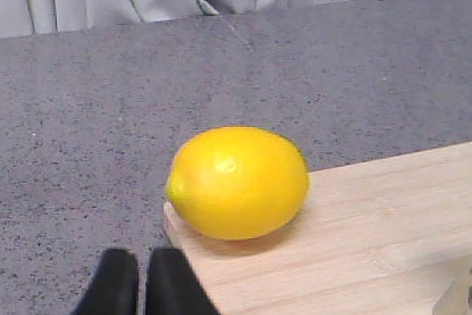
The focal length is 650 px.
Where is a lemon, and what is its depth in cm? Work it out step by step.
Position in the image: (238, 183)
Endpoints: (167, 183), (310, 183)
Size in pixels = 310 − 167 = 143 px
Physical size ≈ 8.1 cm
Depth = focal length × physical size ÷ size in pixels = 650 × 8.1 ÷ 143 = 36.8 cm
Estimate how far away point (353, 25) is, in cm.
69.9
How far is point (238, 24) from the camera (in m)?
0.707
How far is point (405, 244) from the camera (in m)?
0.378
